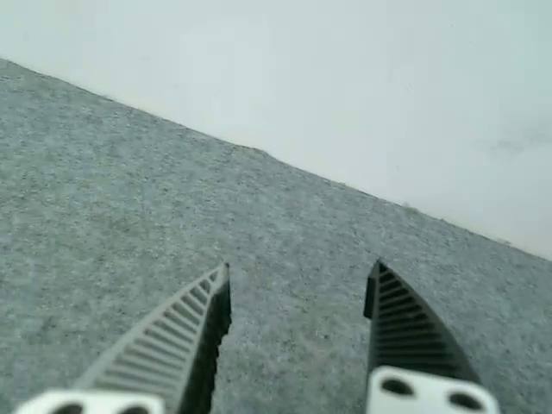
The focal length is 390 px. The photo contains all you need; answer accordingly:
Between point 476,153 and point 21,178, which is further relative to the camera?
point 476,153

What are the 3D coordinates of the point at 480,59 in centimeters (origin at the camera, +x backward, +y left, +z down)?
(-35.5, -18.8, -13.5)

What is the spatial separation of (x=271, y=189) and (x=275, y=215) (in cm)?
4.1

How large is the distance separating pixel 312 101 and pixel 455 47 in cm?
14.0

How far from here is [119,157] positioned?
0.374 meters

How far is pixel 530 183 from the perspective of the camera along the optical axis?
40.6cm

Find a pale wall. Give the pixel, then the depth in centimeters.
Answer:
(345, 86), 39.4 centimeters

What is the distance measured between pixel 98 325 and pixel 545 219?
1.464ft

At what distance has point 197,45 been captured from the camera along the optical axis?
404 mm

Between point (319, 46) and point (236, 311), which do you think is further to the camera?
point (319, 46)

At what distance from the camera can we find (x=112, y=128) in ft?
1.346

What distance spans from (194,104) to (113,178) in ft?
0.465

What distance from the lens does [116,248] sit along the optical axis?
0.287 m

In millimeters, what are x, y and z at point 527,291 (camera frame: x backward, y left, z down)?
(-390, -253, 83)

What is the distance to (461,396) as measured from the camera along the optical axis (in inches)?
2.85

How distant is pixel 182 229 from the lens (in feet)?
1.051

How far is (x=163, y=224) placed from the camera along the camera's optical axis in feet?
1.047

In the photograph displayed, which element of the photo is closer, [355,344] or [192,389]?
[192,389]
